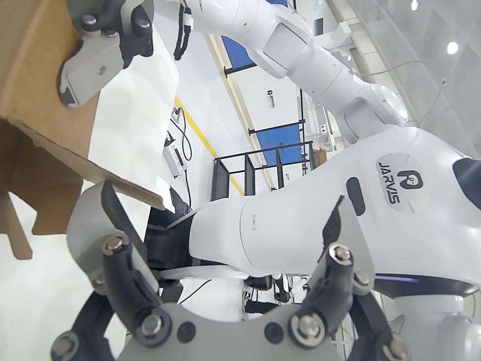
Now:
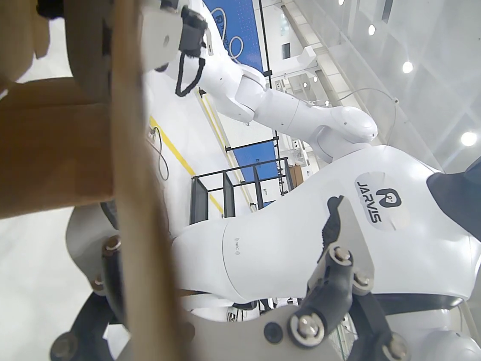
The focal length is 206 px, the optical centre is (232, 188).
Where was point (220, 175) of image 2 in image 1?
[242, 157]
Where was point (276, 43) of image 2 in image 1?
[307, 18]
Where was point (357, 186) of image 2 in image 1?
[379, 167]
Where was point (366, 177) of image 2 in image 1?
[389, 158]
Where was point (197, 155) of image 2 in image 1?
[220, 136]
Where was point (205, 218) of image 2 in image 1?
[225, 196]
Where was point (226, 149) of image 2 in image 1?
[249, 132]
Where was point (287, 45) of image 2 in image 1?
[320, 20]
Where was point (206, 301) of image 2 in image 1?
[222, 272]
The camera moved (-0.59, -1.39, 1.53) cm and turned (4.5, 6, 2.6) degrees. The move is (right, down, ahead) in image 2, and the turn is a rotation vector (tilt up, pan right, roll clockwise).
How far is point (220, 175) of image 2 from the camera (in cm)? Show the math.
In image 1: (242, 157)
Lens distortion: small
Corrected for the turn = (242, 157) rotated by (-4.5, -6, -2.6) degrees = (219, 173)
Disparity in y = 173 - 175 = -2 px, too small to triangulate
Depth by eye ≈ 326.1 cm
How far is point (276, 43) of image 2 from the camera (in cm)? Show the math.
In image 1: (307, 18)
Lens distortion: too large to triangulate
Depth by eye ≈ 533.6 cm
